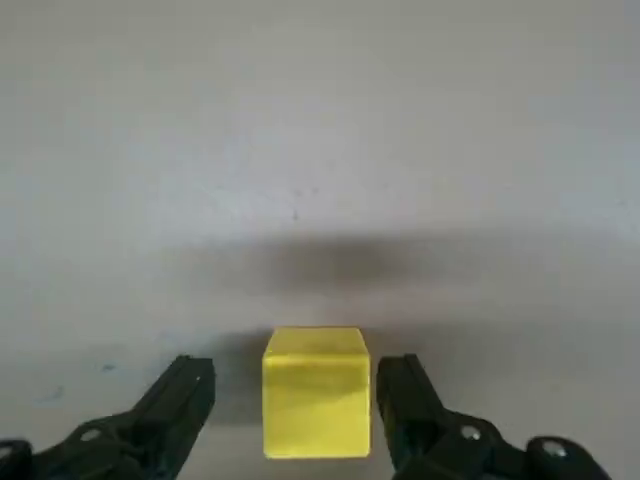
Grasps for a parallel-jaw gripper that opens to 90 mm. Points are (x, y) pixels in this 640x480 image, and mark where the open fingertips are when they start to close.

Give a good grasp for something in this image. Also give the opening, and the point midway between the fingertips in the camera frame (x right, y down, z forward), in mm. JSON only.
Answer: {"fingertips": [[250, 380], [384, 379]], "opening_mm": 71, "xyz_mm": [-3, 72, 205]}

